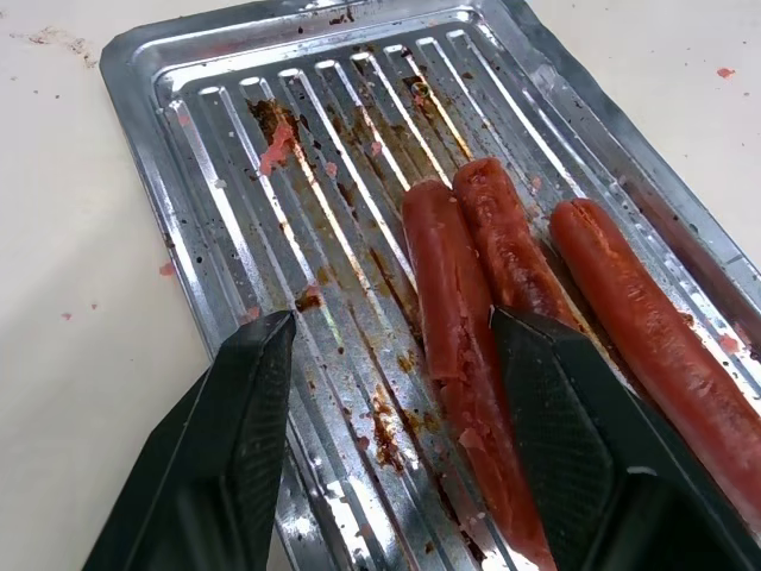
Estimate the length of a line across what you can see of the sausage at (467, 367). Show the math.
True size ≈ 9.3 cm
Edge pixels: (423, 182), (510, 546)
Size in the image = sqrt((510 - 423)^2 + (546 - 182)^2) = 374 px
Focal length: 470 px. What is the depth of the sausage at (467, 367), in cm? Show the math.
Depth = focal length * true size / size in the image = 470 * 9.3 / 374 = 11.7 cm
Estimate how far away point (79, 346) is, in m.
0.112
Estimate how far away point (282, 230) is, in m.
0.129
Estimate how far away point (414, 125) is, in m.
0.151
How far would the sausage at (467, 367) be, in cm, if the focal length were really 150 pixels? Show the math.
Depth = focal length * true size / size in the image = 150 * 9.3 / 374 = 3.7 cm
